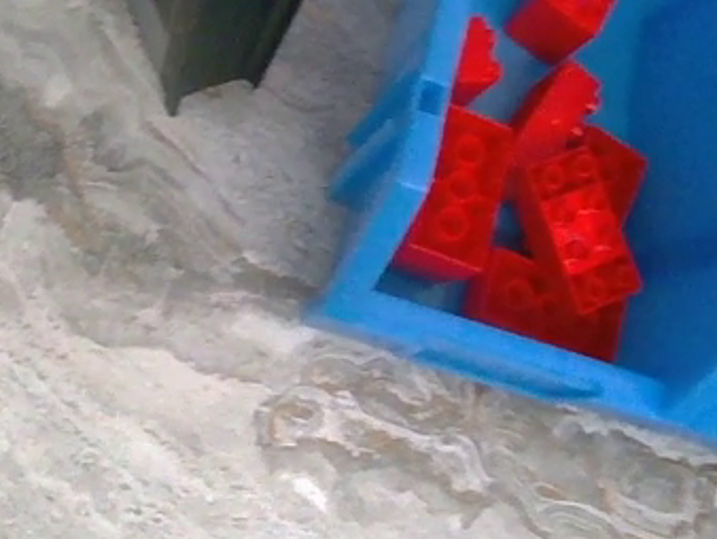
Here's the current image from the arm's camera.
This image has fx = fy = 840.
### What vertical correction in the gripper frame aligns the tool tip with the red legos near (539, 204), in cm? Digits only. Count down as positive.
8.2

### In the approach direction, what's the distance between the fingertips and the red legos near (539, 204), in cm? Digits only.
23.4

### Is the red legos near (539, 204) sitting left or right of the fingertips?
right

